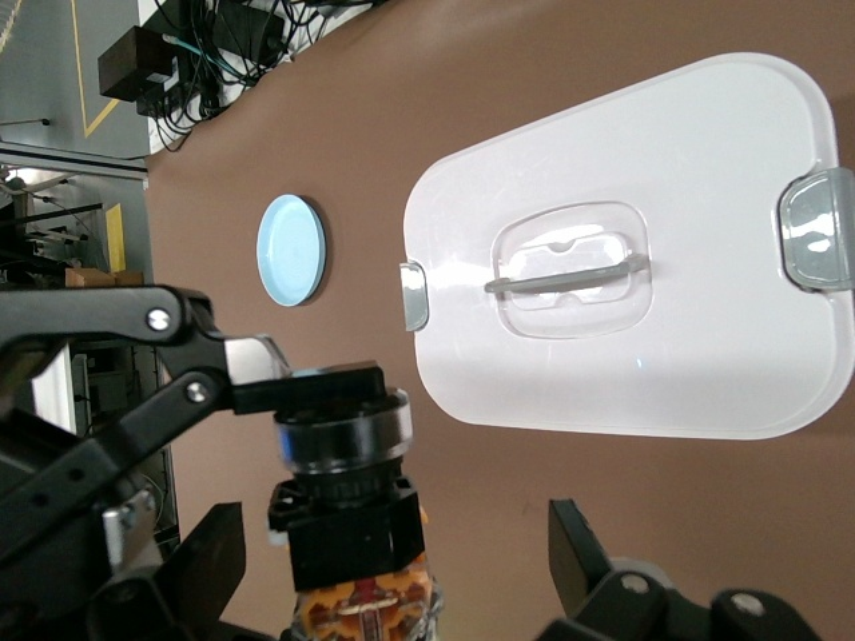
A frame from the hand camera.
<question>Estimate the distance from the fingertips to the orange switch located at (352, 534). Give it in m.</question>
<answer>0.058 meters.</answer>
